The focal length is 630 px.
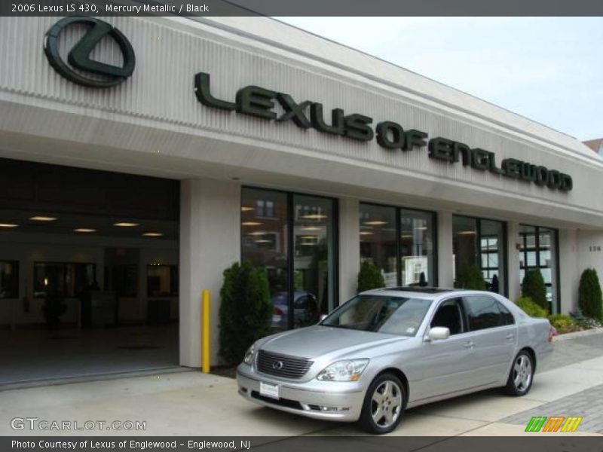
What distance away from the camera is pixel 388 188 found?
41.1 feet

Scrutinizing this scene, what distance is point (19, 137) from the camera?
25.3ft

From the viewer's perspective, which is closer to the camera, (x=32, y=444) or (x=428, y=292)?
(x=32, y=444)

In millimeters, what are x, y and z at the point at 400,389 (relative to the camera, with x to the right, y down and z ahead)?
(1114, 1834, 7113)

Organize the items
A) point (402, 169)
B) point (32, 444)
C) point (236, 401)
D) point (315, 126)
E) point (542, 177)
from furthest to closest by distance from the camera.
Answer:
point (542, 177)
point (402, 169)
point (315, 126)
point (236, 401)
point (32, 444)

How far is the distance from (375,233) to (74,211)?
6.95m

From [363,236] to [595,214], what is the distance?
945 cm

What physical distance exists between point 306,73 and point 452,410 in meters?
5.86

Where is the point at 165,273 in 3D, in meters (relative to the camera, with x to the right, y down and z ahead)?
(-5.02, 1.77, 23.36)

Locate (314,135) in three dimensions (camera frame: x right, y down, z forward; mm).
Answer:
(220, -1516, 10562)

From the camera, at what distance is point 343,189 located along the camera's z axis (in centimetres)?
1254

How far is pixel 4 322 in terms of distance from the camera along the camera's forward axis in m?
19.7

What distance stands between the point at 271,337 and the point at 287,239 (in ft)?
15.7

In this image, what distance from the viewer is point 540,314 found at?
1736cm

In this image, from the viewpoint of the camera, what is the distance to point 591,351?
14.2m

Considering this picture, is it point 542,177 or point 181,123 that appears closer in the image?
point 181,123

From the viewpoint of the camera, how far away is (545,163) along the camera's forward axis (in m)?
17.2

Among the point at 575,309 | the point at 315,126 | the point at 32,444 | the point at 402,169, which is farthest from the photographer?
the point at 575,309

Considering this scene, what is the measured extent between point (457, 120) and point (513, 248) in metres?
6.47

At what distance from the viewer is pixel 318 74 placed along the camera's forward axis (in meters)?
10.9

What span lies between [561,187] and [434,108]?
631 cm

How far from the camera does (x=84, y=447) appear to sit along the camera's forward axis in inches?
241

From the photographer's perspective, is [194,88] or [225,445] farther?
[194,88]
